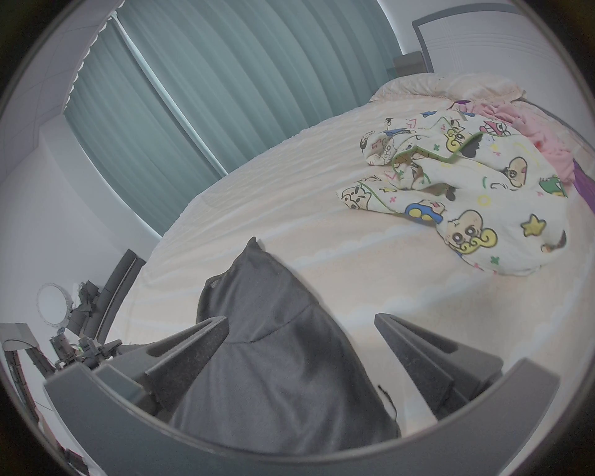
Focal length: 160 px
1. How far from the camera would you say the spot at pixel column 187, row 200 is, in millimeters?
about 1584 mm
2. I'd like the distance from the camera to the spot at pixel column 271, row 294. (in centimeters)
about 16.8 cm
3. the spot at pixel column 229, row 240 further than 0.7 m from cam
no
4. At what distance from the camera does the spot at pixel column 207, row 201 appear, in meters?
about 0.777 m
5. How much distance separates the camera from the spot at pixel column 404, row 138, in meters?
about 0.177 m
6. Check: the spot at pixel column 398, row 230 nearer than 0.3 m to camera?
yes
